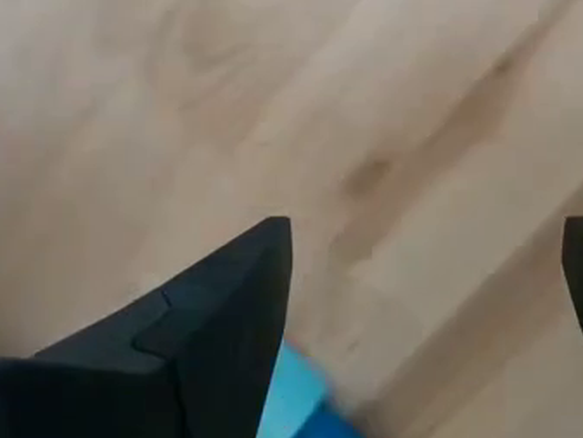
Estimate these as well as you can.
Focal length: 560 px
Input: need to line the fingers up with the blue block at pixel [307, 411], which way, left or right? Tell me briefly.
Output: Hmm, left.
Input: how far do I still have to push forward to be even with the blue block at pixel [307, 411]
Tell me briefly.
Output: Something like 5.4 centimetres.
